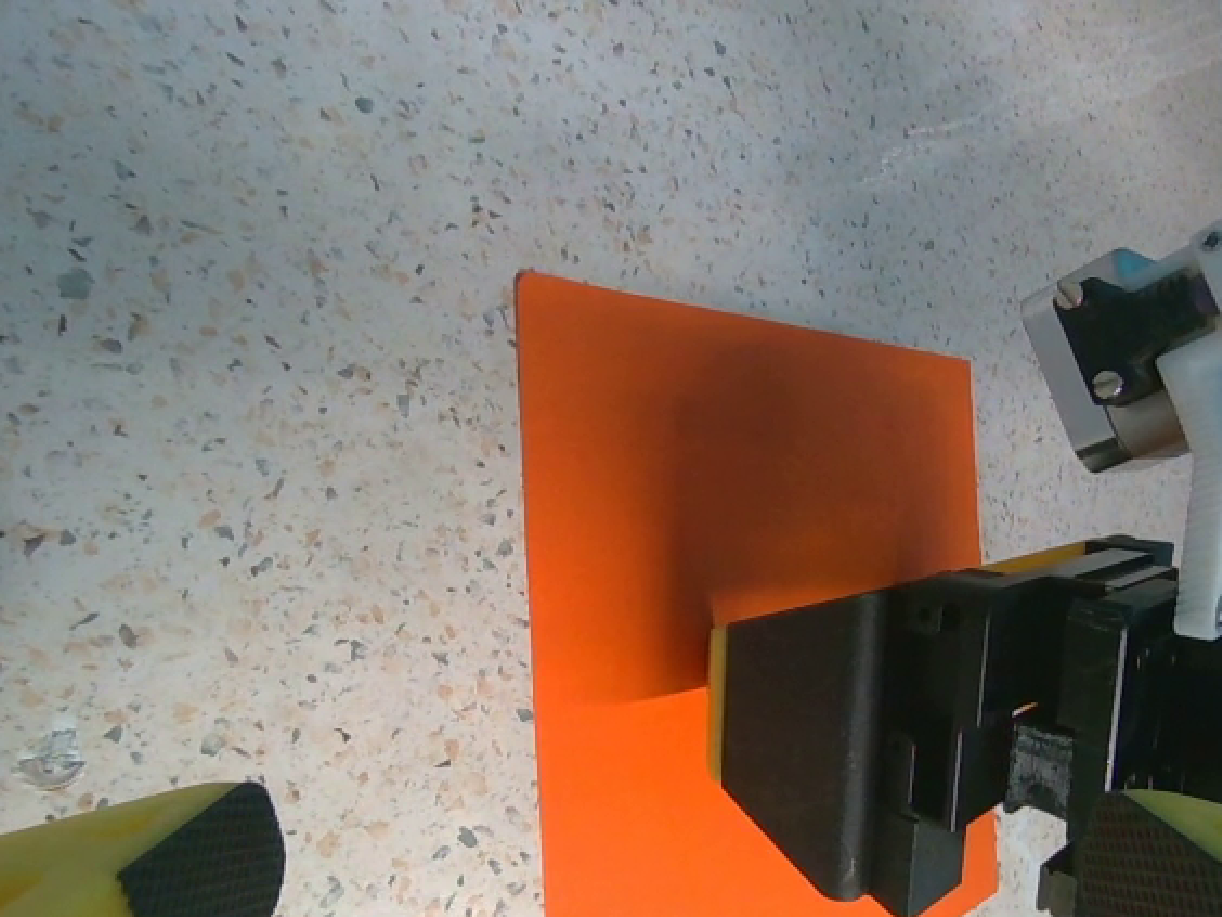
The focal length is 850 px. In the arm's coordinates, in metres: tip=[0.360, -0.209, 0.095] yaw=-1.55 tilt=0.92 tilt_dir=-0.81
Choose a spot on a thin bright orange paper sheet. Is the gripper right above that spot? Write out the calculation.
Thin bright orange paper sheet: pixel (726, 467)
Going straight down, the gripper lands at: (360, 737)
Error right in the image: about 0.094 m
Error up in the image: about 0.060 m
Image right, in the arm's axes = (cos(yaw), sin(yaw)) = (cos(-1.55), sin(-1.55)) = (0.021, -1.000)
Image up, in the arm's axes = (-sin(yaw), cos(yaw)) = (1.000, 0.021)
Move = error right * image right + error up * image up = 0.094 * (0.021, -1.000) + 0.060 * (1.000, 0.021) = (0.062, -0.093) m
New position = tip + move = (0.360, -0.209) + (0.062, -0.093) = (0.422, -0.302) m
Length of the move = sqrt(0.062^2 + (-0.093)^2) = 0.112 m
Lined up (within 0.02 m)? 0.112 >= 0.02, so no
